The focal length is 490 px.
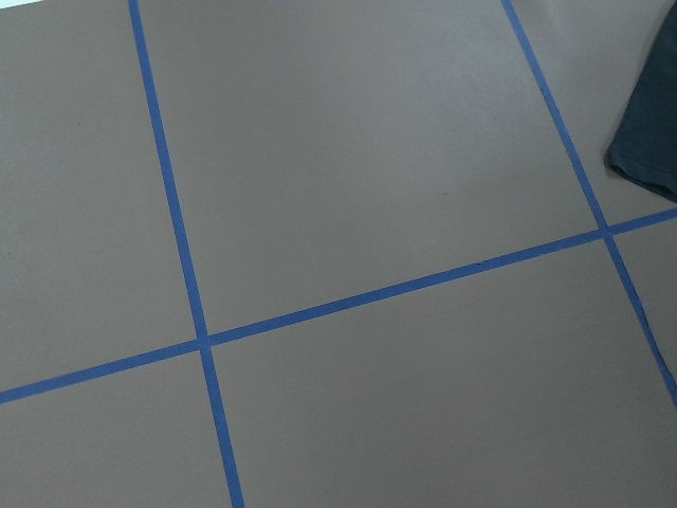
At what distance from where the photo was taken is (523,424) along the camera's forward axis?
17.19 inches

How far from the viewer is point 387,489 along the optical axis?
0.418 meters

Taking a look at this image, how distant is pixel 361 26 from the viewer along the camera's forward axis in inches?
20.91

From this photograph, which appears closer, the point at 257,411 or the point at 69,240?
the point at 257,411

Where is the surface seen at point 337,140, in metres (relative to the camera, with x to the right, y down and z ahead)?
(-0.001, -0.118, 0.496)

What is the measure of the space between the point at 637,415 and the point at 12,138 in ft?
2.116

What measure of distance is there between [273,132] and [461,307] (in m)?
0.252

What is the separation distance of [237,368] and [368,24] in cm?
38.3

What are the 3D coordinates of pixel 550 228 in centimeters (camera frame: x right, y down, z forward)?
(20.8, -2.8, 48.5)

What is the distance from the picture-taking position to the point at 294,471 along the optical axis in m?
0.418

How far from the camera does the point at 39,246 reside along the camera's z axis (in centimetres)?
45.4

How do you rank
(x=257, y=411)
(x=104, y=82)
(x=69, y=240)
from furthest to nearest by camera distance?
(x=104, y=82) → (x=69, y=240) → (x=257, y=411)

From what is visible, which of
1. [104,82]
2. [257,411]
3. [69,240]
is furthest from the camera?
[104,82]

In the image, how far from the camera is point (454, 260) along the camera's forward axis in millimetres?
471

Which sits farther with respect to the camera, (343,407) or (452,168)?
(452,168)

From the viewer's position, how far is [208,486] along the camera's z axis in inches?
16.19

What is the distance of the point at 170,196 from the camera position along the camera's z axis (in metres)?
0.472

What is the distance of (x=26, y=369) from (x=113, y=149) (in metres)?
0.216

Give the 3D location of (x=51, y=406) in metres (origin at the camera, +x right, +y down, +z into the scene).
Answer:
(-0.247, 0.129, 0.420)

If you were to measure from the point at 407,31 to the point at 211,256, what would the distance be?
0.321 m

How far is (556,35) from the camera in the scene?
0.543m

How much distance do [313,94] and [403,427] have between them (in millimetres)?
336

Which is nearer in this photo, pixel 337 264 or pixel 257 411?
pixel 257 411
